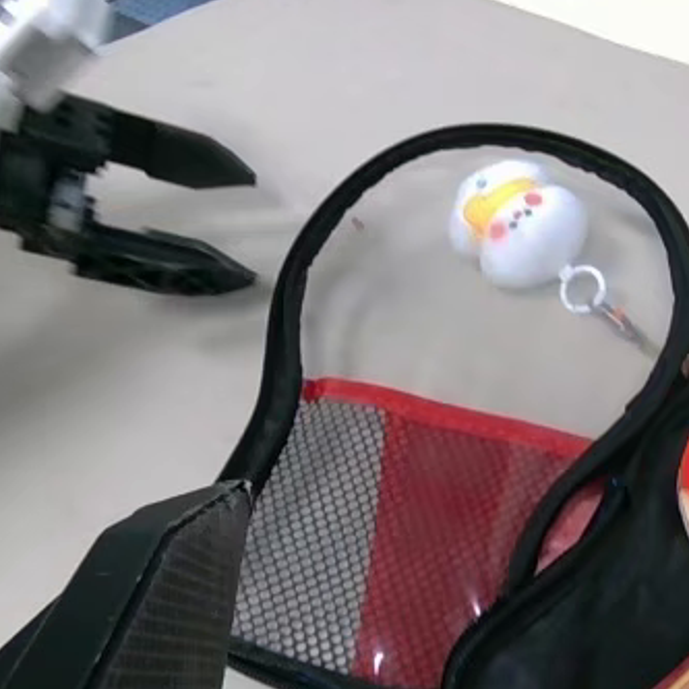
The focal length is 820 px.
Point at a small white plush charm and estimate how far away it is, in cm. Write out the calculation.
Location: (522, 224)
Edge pixels: (468, 178), (566, 270)
Apparent size = sqrt((566 - 468)**2 + (270 - 178)**2) = 134 px
Real size ~ 6.8 cm
Distance from the camera = focal length * real size / apparent size = 820 * 6.8 / 134 = 41.6 cm
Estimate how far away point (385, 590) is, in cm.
27.2
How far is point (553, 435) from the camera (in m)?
0.30
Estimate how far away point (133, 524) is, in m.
0.08
